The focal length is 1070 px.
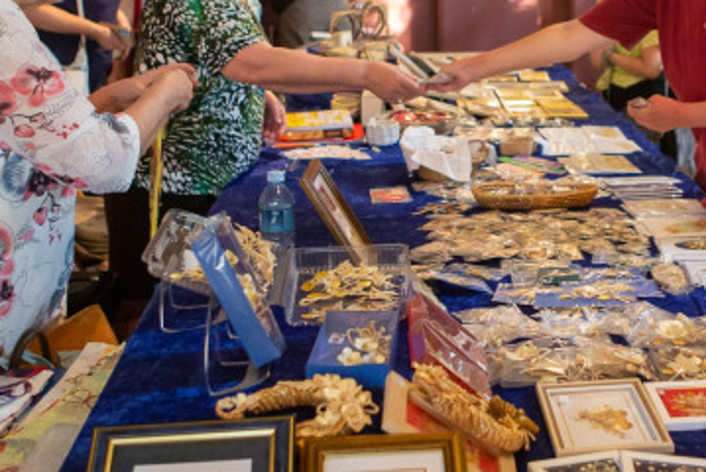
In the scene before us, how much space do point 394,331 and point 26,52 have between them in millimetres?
904

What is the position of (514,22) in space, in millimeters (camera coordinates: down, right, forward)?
(-1674, 1257, 8274)

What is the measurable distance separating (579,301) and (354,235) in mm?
590

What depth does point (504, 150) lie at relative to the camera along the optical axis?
3654 mm

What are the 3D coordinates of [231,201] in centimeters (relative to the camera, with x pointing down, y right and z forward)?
(-10, -34, 312)

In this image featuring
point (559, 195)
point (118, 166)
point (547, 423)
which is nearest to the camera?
point (547, 423)

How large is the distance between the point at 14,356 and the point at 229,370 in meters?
0.65

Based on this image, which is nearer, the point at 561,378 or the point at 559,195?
the point at 561,378

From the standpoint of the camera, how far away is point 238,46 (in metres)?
3.09

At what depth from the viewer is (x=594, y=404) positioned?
5.92 feet

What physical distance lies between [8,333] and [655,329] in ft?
4.41

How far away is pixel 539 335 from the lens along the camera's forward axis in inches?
82.5

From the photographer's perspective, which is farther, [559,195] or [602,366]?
[559,195]

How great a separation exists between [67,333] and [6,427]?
567 millimetres

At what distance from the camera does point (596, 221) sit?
283 cm

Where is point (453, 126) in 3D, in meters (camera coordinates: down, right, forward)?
(-0.42, 0.38, 4.11)

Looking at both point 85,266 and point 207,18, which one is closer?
point 207,18

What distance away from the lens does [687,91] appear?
9.10 feet

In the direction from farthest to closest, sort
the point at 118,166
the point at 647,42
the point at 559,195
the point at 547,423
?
1. the point at 647,42
2. the point at 559,195
3. the point at 118,166
4. the point at 547,423

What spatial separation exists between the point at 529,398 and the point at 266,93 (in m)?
2.14

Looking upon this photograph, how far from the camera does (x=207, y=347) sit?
6.39ft

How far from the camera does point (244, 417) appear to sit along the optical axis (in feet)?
5.84

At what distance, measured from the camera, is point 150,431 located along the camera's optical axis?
60.8 inches
